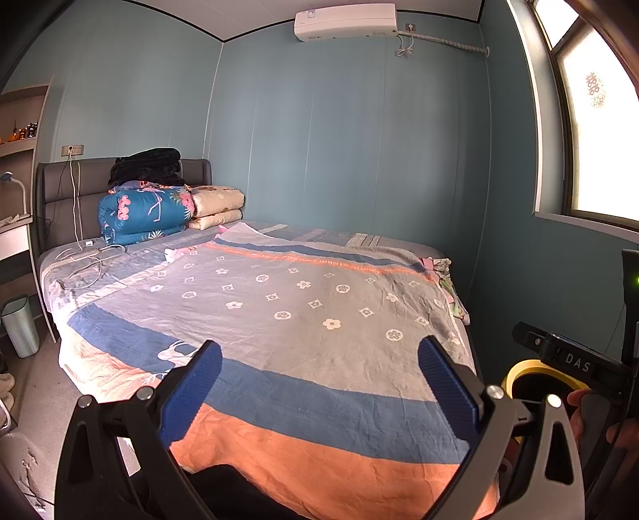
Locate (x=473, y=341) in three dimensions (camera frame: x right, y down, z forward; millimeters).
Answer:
(990, 447, 1311)

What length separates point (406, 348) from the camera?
520 millimetres

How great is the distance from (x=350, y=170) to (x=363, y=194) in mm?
222

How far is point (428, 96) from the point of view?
1397 millimetres

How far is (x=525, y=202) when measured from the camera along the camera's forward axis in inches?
33.46

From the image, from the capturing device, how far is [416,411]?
335 millimetres

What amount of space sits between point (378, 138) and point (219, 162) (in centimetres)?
160.1

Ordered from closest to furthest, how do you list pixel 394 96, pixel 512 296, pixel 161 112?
pixel 512 296
pixel 394 96
pixel 161 112

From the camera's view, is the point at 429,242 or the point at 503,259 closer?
the point at 503,259

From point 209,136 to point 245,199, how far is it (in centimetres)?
93.2

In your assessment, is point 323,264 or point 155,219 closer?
point 323,264

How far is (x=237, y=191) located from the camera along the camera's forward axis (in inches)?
81.44

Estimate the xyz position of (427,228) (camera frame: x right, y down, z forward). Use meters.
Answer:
(0.813, -0.325, 1.706)

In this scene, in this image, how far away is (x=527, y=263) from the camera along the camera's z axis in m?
0.80

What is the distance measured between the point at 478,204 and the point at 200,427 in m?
1.96

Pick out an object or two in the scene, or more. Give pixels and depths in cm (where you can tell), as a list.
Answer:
- bed (304, 320): 62.5 cm
- white cable (86, 264)

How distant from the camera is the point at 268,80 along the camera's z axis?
70.72 inches

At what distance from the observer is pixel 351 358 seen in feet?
1.60
